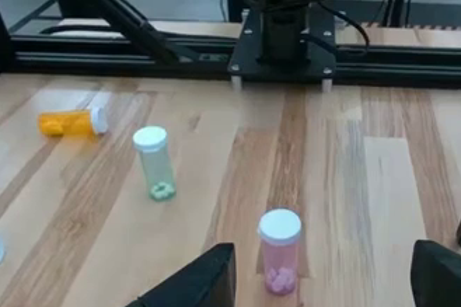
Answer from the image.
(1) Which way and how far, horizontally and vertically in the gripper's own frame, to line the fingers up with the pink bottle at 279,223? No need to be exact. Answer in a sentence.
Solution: Aligning the claw with the pink bottle at 279,223 in the end effector's frame takes 1 cm to the left and 7 cm down.
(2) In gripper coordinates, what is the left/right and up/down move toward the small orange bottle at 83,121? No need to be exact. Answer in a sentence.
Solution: The in-plane displacement from the gripper axis to the small orange bottle at 83,121 amounts to 21 cm to the left and 5 cm down.
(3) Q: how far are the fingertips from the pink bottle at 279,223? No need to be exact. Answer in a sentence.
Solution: The gap from the gripper tips to the pink bottle at 279,223 is around 18 cm.
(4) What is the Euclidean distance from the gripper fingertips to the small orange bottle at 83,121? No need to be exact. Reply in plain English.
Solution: Straight-line range from the fingertips to the small orange bottle at 83,121: 42 cm.
